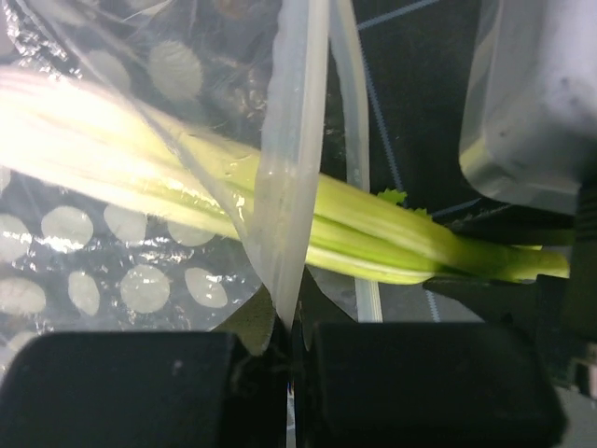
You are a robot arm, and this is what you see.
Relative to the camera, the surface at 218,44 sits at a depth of 19.0 centimetres.
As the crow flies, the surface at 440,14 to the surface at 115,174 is 18.8 centimetres.
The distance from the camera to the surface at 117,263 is 21.8 centimetres.
